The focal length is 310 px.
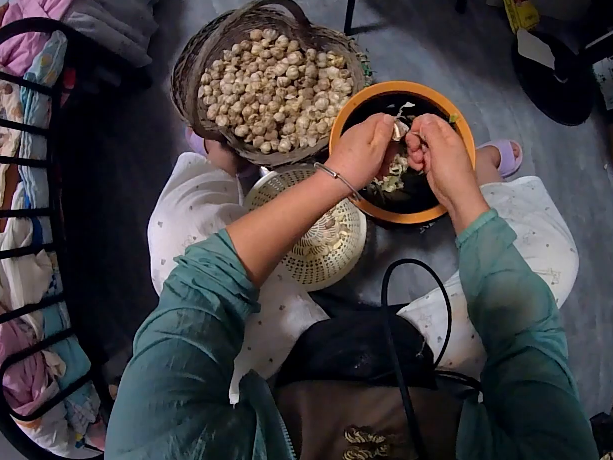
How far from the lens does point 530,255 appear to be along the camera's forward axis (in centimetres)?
35.4

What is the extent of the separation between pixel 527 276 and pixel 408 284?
1.687ft

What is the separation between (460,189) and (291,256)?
565 millimetres

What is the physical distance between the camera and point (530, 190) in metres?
0.466

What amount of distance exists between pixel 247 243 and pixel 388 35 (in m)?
0.784

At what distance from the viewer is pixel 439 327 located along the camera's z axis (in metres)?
0.411

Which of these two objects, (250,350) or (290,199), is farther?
(250,350)

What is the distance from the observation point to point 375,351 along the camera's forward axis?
1.127 ft

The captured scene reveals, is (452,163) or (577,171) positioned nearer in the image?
(452,163)

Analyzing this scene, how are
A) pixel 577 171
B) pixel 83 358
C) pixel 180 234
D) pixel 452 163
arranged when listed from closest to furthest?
pixel 452 163, pixel 180 234, pixel 83 358, pixel 577 171

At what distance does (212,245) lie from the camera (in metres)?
0.334

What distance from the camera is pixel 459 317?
400 mm

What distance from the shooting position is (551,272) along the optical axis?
320 millimetres

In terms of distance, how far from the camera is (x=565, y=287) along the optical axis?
31.5 cm

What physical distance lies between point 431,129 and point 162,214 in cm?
36.7

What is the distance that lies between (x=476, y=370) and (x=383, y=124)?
0.362 meters

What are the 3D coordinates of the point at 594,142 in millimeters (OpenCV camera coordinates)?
(960, -347, 671)

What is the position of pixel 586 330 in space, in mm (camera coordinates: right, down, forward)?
(1000, 330, 712)

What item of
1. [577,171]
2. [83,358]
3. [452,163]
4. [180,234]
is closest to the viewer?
[452,163]

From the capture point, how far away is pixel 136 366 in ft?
0.687

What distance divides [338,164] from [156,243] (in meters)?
0.261

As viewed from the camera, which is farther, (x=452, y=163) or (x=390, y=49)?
(x=390, y=49)

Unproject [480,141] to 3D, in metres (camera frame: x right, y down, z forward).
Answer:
(0.485, -0.268, 0.754)
